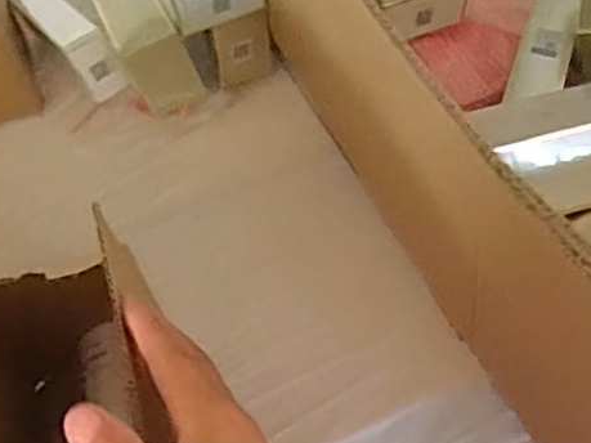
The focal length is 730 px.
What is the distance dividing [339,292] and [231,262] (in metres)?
0.096

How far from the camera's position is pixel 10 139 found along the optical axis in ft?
2.412

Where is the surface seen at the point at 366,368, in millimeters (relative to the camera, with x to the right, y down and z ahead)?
(51, 104, 513)

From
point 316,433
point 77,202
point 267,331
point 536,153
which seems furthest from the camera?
point 77,202

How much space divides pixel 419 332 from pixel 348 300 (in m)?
0.063

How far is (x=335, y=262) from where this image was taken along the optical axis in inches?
22.87

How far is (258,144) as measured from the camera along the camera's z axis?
687 mm

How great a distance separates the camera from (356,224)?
1.964ft

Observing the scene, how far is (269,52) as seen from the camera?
2.325 ft

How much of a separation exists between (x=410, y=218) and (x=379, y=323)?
0.382 ft

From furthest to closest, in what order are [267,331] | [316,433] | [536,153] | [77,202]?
1. [77,202]
2. [267,331]
3. [316,433]
4. [536,153]

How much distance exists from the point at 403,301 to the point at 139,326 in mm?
242

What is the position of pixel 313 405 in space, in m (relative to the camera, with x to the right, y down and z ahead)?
(0.013, 0.125, 0.502)

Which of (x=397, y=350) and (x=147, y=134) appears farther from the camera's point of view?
(x=147, y=134)

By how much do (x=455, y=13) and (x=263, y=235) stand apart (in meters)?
0.249

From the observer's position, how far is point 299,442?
19.07 inches

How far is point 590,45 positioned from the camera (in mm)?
502

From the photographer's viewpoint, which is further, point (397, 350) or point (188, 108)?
point (188, 108)

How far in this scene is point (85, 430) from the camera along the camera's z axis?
12.04 inches

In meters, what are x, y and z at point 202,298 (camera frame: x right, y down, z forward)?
(-0.070, 0.059, 0.576)

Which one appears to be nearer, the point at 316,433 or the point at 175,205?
the point at 316,433

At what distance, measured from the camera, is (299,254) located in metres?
0.597

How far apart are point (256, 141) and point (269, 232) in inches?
4.42
